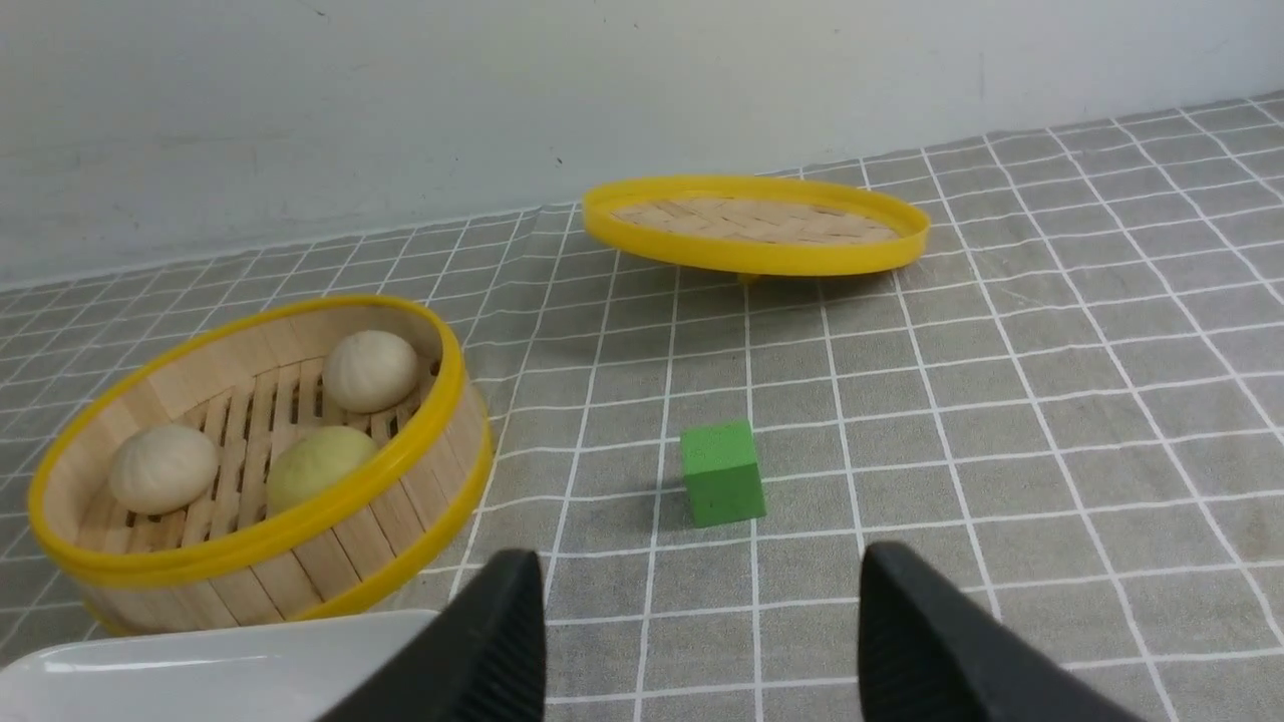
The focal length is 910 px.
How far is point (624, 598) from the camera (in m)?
0.407
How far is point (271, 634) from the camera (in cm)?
40.0
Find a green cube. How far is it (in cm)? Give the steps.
Location: (719, 457)
Edges: (713, 425), (729, 522)
Apparent size = √((729 − 713)² + (522 − 425)²) = 98 px
True size ≈ 4.6 cm
Depth = focal length × true size ÷ apparent size = 910 × 4.6 ÷ 98 = 42.7 cm
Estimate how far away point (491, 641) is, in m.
0.091
